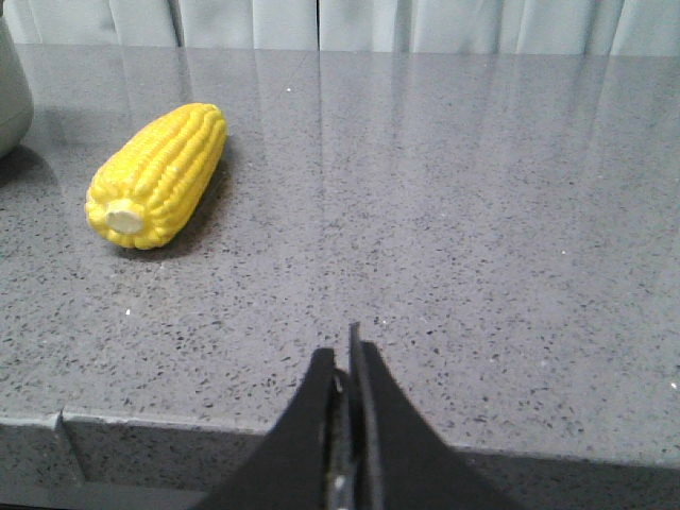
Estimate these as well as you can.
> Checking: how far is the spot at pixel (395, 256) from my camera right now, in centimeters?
27.9
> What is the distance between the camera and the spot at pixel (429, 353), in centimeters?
21.6
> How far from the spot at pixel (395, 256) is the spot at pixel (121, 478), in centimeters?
16.0
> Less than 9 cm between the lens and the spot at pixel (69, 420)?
No.
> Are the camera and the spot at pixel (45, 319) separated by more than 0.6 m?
No.
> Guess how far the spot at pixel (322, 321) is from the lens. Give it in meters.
0.234
